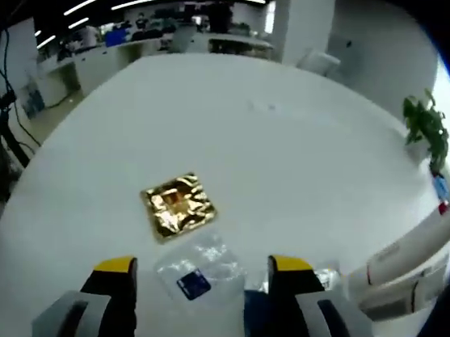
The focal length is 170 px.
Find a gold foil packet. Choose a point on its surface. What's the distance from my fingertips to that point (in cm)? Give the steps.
Where the fingertips would meet: pixel (199, 245), depth ≈ 12.4 cm
Gold foil packet: pixel (178, 206), depth ≈ 17.3 cm
Ahead = object depth - fingertip depth = 17.3 - 12.4 = 4.9 cm
Right of the fingertips ≈ -2.2 cm
Down from the fingertips ≈ -2.3 cm
Total distance = √(ahead² + right² + down²) = √(4.9² + (-2.2)² + (-2.3)²) = 5.8 cm
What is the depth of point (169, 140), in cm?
23.9
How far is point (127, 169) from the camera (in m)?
0.21
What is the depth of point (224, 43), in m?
2.35
